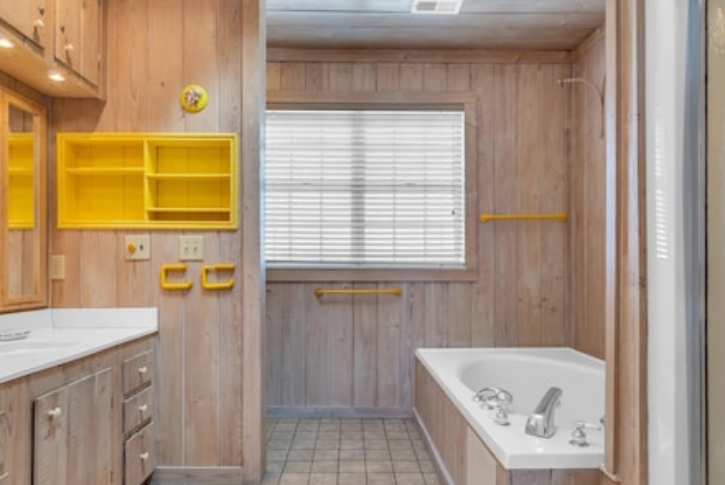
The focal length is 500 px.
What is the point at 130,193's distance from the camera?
2616 mm

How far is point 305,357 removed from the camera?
348cm

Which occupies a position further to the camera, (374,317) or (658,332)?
(374,317)

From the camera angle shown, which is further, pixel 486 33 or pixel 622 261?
pixel 486 33

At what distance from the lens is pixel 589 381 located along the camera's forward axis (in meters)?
2.84

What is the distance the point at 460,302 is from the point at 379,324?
0.58 meters

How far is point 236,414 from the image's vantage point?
247 centimetres

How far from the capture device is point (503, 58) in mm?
3557

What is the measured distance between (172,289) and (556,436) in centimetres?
184

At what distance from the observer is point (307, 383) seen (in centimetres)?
347

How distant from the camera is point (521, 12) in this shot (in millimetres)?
3074

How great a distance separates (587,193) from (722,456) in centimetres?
242

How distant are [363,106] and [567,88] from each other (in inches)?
55.9

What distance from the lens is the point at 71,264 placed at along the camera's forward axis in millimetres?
2466

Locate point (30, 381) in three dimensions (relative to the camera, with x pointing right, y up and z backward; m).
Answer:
(-0.99, -0.42, -1.47)

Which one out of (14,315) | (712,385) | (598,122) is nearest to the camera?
(712,385)

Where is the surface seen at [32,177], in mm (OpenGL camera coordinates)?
(-1546, 301, -2356)

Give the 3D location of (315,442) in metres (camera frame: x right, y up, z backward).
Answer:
(-0.29, -1.22, -3.00)

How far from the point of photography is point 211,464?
2.44m

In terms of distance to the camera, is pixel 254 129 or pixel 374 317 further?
pixel 374 317

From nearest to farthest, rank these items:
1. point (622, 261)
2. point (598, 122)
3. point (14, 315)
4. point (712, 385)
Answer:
1. point (712, 385)
2. point (622, 261)
3. point (14, 315)
4. point (598, 122)

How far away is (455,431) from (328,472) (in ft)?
2.54

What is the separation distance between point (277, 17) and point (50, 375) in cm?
240
